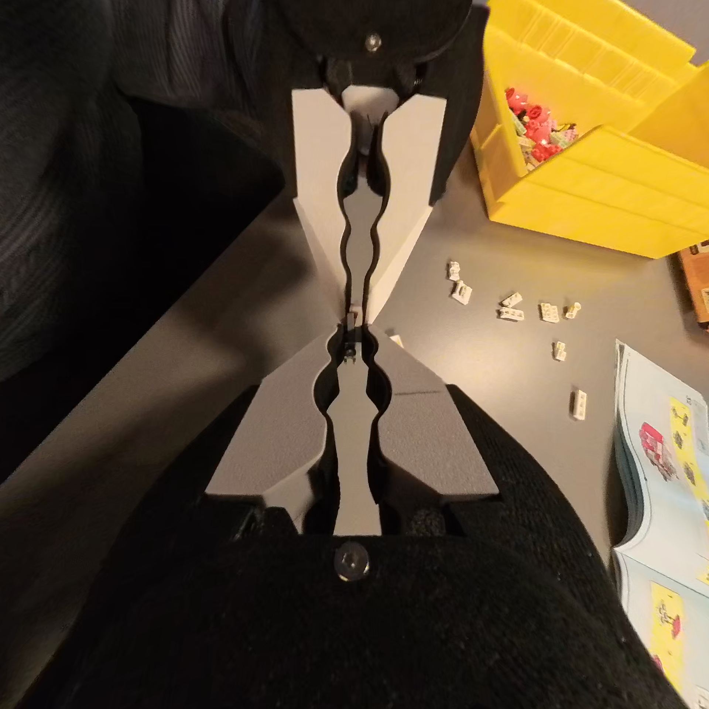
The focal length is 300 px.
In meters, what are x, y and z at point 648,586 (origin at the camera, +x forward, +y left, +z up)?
(0.215, -0.212, -0.168)

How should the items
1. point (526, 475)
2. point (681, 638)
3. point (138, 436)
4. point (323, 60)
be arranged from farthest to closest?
point (681, 638)
point (138, 436)
point (323, 60)
point (526, 475)

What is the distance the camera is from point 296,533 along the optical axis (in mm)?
60

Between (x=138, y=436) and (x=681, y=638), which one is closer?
(x=138, y=436)

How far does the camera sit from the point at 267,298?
192mm

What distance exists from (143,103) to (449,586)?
379 millimetres

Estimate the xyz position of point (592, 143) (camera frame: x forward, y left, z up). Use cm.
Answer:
(20.3, -16.2, 14.4)

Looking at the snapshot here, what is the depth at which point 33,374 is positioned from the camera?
0.209 meters

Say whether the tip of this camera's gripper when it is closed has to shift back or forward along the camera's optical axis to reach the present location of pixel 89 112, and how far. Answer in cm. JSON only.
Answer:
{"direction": "forward", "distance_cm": 2.8}

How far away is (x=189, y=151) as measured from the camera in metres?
0.273

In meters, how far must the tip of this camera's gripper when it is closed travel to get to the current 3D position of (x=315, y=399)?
0.069

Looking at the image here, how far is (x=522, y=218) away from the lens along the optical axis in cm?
28.3

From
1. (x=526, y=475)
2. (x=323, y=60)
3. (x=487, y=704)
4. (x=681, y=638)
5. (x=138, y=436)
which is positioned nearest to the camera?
(x=487, y=704)

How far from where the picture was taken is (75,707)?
0.121ft

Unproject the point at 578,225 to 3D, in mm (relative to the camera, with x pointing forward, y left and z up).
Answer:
(295, -222, 128)

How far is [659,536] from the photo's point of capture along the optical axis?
0.215 m

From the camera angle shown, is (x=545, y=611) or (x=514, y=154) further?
(x=514, y=154)

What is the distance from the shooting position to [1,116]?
127 mm

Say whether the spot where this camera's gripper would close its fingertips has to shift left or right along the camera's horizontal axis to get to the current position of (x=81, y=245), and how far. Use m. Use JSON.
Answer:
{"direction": "left", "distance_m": 0.181}

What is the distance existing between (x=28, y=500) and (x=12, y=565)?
0.078 ft

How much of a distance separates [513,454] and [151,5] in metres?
0.312

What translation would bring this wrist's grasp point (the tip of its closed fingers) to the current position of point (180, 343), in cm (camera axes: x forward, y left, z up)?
(1.4, 9.7, -0.7)

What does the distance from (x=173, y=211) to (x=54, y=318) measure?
12.9 cm

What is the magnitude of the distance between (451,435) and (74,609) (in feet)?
0.560

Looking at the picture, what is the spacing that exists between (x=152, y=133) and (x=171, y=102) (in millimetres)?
42

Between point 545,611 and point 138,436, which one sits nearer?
point 545,611

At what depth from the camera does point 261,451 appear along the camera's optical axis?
0.074 metres
